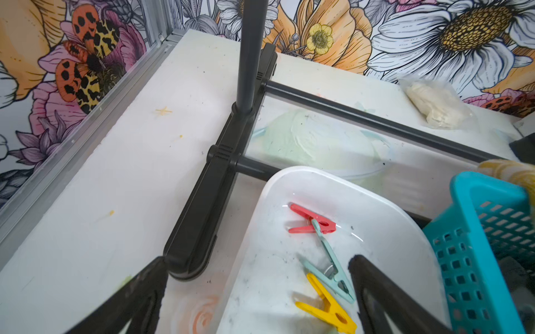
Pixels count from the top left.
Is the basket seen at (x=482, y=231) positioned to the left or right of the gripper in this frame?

right

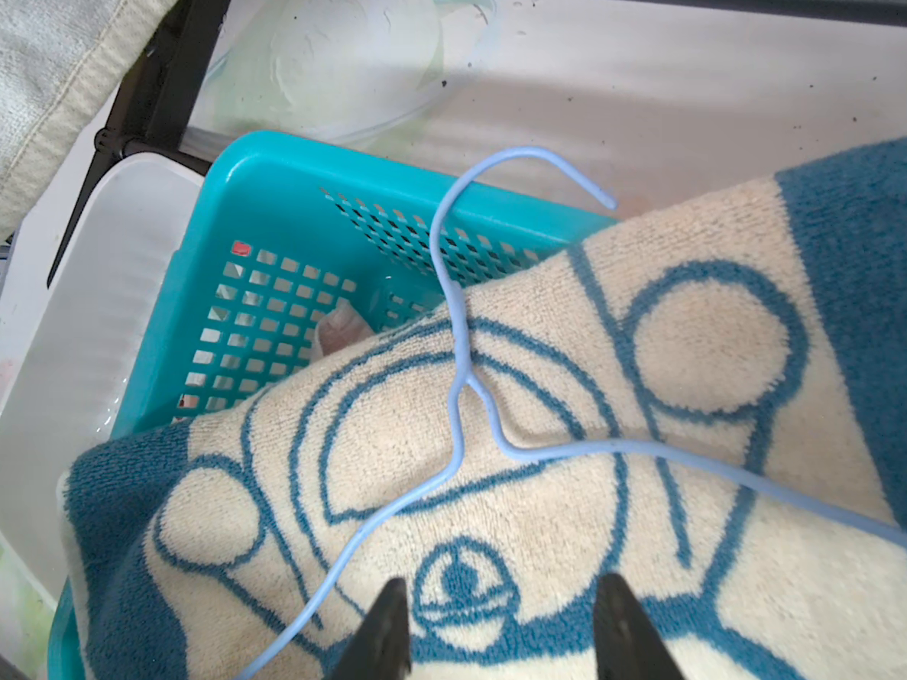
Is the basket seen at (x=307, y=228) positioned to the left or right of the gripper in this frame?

left

